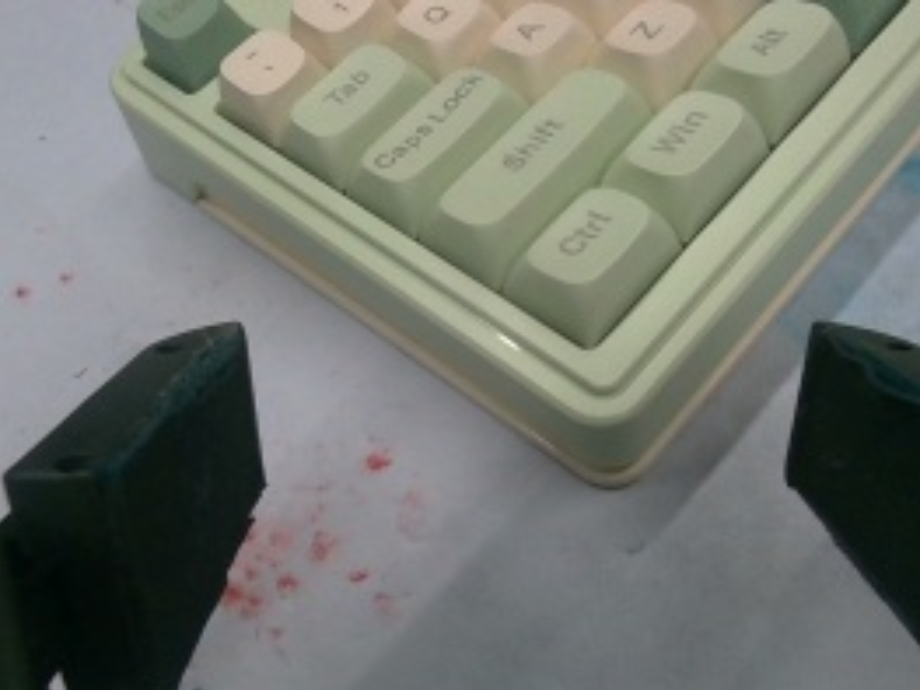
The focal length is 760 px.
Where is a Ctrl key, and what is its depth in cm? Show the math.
Position in the image: (606, 246)
Endpoints: (544, 319), (642, 205)
Size in pixels = sqrt((642 - 544)^2 + (319 - 205)^2) = 150 px
Physical size ≈ 2.2 cm
Distance from the camera = focal length * physical size / size in pixels = 760 * 2.2 / 150 = 11.1 cm
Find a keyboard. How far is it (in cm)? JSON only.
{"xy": [561, 183], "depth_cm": 11.9}
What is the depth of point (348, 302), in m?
0.150
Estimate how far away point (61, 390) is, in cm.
16.3
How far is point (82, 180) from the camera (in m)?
0.197
